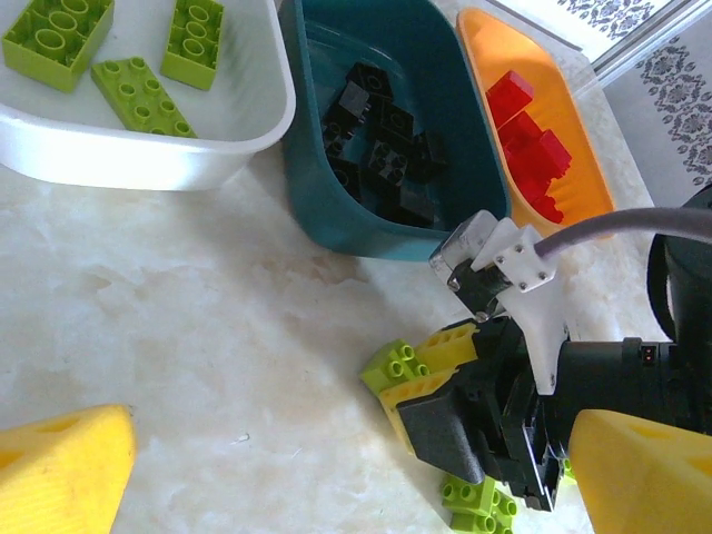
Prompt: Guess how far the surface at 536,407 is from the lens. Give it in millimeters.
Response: Depth: 192 millimeters.

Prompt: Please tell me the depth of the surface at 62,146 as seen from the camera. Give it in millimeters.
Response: Close to 186 millimeters.

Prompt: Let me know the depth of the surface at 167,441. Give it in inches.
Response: Looks like 8.3 inches.

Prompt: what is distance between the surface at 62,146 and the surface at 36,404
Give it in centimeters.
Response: Looks like 11.3 centimeters.

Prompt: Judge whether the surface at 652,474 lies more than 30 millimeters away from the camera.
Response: Yep

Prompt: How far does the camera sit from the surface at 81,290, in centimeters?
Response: 21.5 centimeters.

